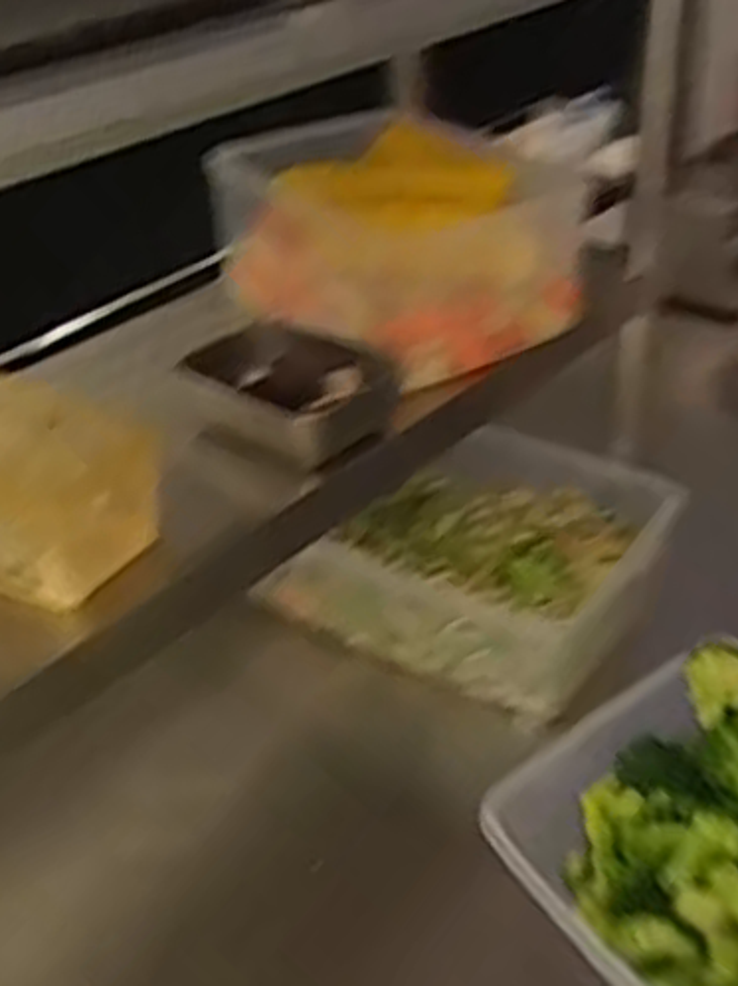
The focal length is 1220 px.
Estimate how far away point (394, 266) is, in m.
0.859
